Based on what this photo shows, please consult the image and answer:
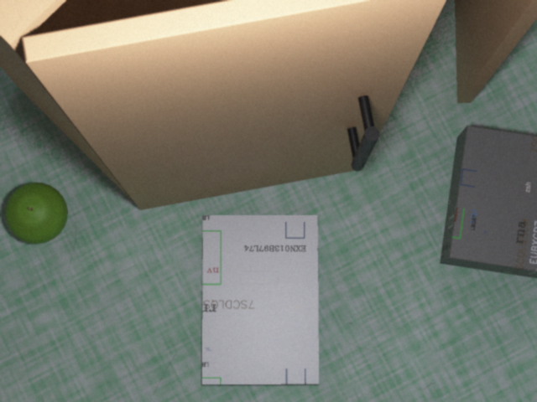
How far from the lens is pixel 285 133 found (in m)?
1.04

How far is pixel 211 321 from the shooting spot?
1299 mm

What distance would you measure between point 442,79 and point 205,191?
279 millimetres

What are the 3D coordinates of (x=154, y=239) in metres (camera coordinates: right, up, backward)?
(-0.117, -0.039, -1.324)

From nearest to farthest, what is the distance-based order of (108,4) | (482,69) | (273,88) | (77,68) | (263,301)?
(77,68)
(273,88)
(108,4)
(482,69)
(263,301)

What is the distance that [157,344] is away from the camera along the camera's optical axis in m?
1.31

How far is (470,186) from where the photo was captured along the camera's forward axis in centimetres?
126.3

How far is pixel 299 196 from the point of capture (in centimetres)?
133.0

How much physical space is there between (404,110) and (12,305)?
451 mm

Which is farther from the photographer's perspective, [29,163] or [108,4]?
[29,163]

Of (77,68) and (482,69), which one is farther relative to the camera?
(482,69)

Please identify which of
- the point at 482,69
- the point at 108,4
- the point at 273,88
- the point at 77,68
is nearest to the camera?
the point at 77,68

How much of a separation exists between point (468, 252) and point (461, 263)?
36mm

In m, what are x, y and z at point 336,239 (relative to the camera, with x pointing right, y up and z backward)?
(0.070, -0.040, -1.325)

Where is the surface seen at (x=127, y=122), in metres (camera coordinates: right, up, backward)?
(-0.097, 0.054, -0.884)

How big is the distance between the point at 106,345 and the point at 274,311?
17.4cm

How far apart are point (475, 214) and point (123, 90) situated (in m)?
0.56

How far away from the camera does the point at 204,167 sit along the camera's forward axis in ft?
3.72

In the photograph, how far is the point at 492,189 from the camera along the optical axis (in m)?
1.26

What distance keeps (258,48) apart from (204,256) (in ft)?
1.91

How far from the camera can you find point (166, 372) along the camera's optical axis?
130.7cm

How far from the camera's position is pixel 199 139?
1.00 metres
